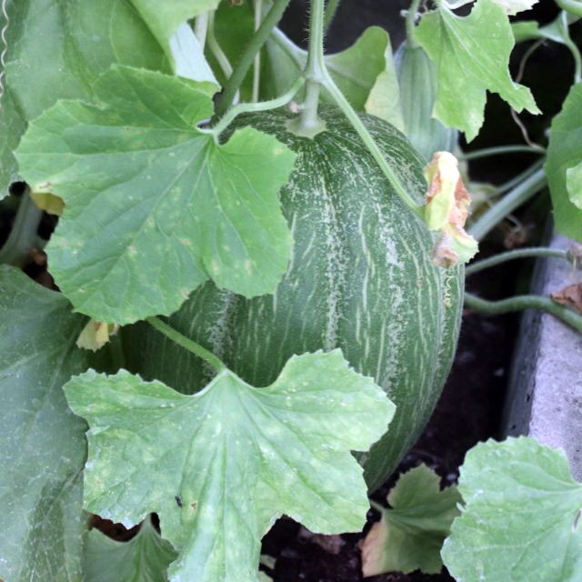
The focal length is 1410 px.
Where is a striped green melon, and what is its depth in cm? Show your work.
Location: (335, 287)
Edge pixels: (266, 383), (414, 151)
Size in pixels = sqrt((414 - 266)^2 + (383 - 151)^2) = 275 px
True size: about 16.0 cm
Distance = focal length * true size / size in pixels = 1410 * 16.0 / 275 = 82.0 cm
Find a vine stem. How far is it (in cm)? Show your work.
Location: (515, 256)
Edge pixels: (465, 267), (567, 251)
Size in pixels = sqrt((567 - 465)^2 + (267 - 251)^2) = 103 px
True size: about 7.7 cm
Distance = focal length * true size / size in pixels = 1410 * 7.7 / 103 = 105.4 cm
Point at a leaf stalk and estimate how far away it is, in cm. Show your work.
Location: (254, 108)
Edge pixels: (202, 132), (304, 84)
Size in pixels = sqrt((304 - 202)^2 + (132 - 84)^2) = 113 px
True size: about 6.0 cm
Distance = focal length * true size / size in pixels = 1410 * 6.0 / 113 = 74.9 cm
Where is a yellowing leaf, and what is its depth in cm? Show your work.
Location: (448, 211)
Edge pixels: (440, 152), (456, 264)
Size in pixels = sqrt((456 - 440)^2 + (264 - 152)^2) = 113 px
True size: about 5.8 cm
Distance = focal length * true size / size in pixels = 1410 * 5.8 / 113 = 72.4 cm
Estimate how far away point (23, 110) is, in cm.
77.5
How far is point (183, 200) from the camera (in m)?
0.720
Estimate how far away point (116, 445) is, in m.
0.749
